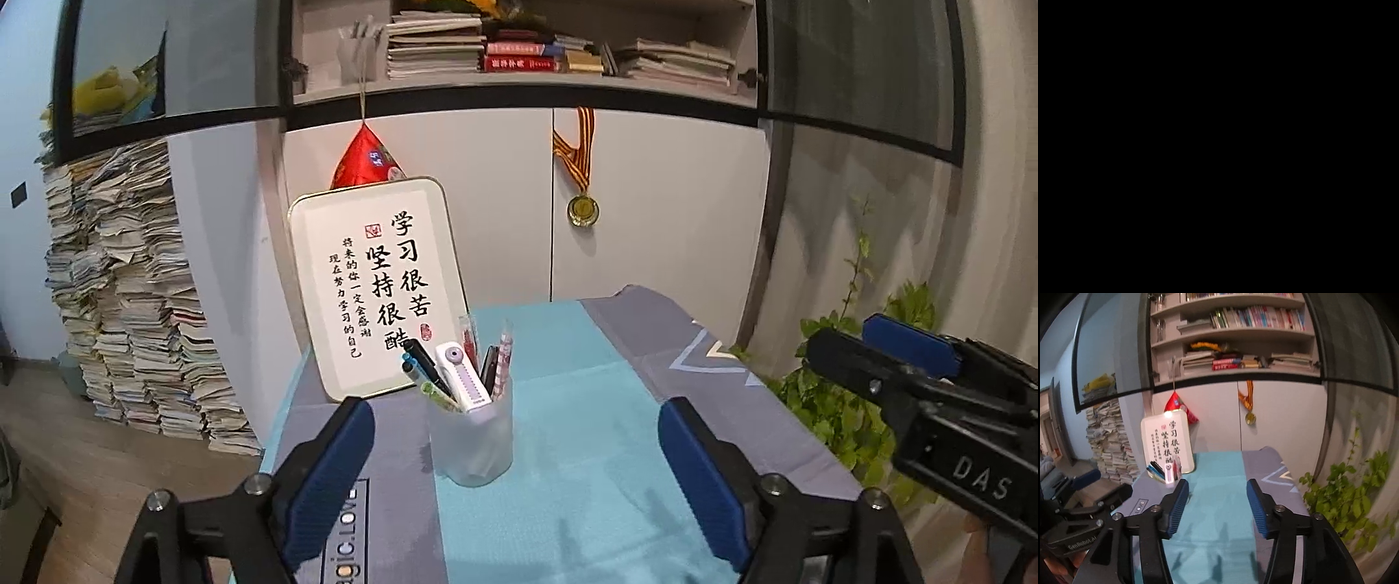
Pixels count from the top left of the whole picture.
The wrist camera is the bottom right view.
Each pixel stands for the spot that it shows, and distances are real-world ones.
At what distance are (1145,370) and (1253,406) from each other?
2.229 ft

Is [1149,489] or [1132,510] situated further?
[1149,489]

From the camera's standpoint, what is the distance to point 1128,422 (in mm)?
783

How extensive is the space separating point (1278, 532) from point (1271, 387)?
725mm

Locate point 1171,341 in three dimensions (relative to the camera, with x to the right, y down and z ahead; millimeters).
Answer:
(-282, -634, 625)

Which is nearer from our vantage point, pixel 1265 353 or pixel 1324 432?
pixel 1324 432

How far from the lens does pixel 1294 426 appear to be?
0.708 metres

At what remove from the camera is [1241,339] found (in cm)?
71.3

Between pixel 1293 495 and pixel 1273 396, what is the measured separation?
519 millimetres

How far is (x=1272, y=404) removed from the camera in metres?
0.679

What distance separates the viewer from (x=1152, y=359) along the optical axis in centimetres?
68.2

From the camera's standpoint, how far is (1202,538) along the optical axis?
265 millimetres

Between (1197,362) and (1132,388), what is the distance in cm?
39.5

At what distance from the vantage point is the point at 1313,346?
526 millimetres

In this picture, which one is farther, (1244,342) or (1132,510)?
(1244,342)

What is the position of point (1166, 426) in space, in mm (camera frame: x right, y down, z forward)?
(-196, -75, 500)

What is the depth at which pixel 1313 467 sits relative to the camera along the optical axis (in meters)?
0.799
